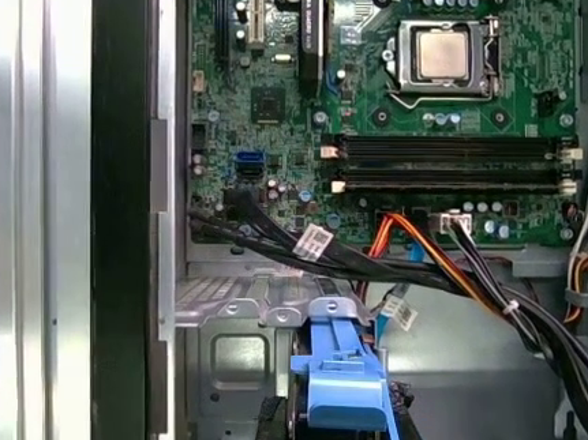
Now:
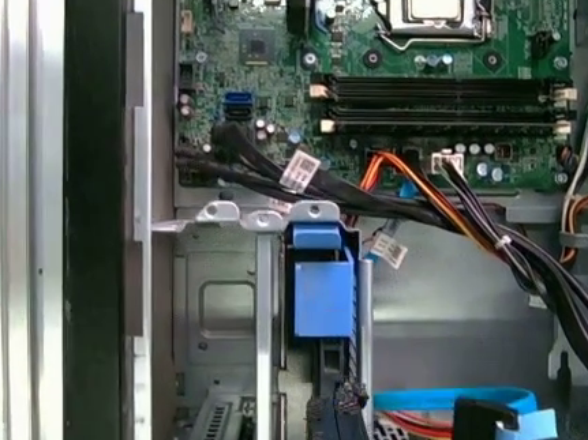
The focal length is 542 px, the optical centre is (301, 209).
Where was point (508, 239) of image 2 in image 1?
[515, 303]
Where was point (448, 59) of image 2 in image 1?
[455, 117]
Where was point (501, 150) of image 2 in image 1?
[508, 207]
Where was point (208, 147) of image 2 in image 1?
[220, 206]
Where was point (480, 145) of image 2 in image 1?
[488, 203]
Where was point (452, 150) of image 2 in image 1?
[460, 210]
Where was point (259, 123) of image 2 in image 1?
[271, 182]
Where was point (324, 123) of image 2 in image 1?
[334, 184]
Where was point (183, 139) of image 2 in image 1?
[196, 198]
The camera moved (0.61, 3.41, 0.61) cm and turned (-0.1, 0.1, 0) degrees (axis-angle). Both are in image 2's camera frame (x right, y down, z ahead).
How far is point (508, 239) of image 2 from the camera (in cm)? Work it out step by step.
In image 1: (515, 303)
Lens distortion: small
With the camera's turn undone = (515, 303) rotated by (0.1, -0.1, 0) degrees = (514, 302)
Disparity in y = 302 − 239 = 63 px
Pixels from centre = 302 − 209 = 93 px
Depth = (focal length × move down − pixels from centre × move ahead) ÷ disparity = (542 × 3.41 − 93 × 0.61) ÷ 63 = (1848.22 − 56.73) ÷ 63 = 1791.49 ÷ 63 = 28.4 cm
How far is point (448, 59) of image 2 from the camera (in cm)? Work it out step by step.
In image 1: (455, 117)
Lens distortion: small
With the camera's turn undone = (455, 117) rotated by (0.1, -0.1, 0) degrees = (454, 116)
Disparity in y = 116 − 59 = 57 px
Pixels from centre = 116 − 209 = -93 px
Depth = (focal length × move down − pixels from centre × move ahead) ÷ disparity = (542 × 3.41 − (-93) × 0.61) ÷ 57 = (1848.22 − (-56.73)) ÷ 57 = 1904.95 ÷ 57 = 33.4 cm
